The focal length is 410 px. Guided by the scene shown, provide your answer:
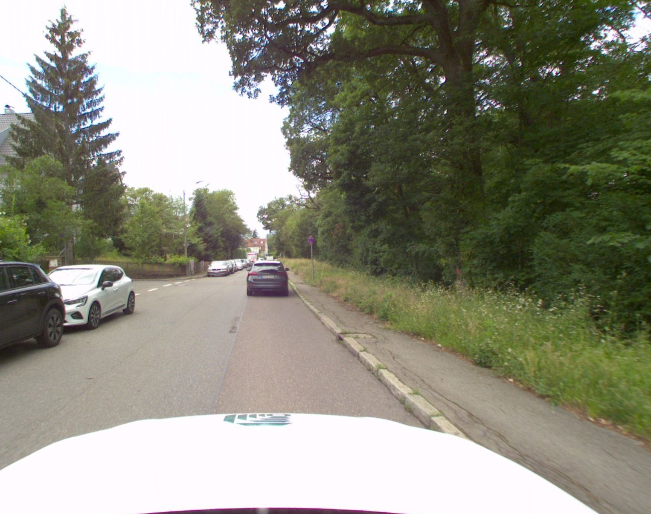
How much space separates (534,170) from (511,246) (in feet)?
10.4

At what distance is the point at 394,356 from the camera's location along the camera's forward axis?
640 cm

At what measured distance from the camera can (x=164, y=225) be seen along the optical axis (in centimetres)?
3697

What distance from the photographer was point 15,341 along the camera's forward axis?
5.60 m

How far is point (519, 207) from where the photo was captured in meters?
11.6

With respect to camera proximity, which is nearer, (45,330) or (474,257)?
(45,330)

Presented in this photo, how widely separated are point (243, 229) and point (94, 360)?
66.1 m

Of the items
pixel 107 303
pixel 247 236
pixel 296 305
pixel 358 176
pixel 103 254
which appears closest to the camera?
pixel 107 303

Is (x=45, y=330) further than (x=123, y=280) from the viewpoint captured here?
No

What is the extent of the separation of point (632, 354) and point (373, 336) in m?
3.51

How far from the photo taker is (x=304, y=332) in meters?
8.72

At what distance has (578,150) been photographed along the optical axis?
34.9ft

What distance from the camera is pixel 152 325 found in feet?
29.7

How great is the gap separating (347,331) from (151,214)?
1008 inches

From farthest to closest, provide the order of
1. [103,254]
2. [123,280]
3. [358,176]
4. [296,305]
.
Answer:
[103,254] → [358,176] → [296,305] → [123,280]

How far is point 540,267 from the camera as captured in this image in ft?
32.3

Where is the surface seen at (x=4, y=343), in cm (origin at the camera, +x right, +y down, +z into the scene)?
(-465, 125, 528)

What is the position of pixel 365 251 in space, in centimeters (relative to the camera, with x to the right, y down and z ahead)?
(249, -39, 2898)

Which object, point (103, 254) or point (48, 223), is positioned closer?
point (48, 223)

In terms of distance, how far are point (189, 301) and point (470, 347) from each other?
10.6 metres

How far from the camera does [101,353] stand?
628 cm

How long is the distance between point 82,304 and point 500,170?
13551mm

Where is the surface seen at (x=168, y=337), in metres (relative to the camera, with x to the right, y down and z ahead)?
(-3.05, 1.54, 7.58)
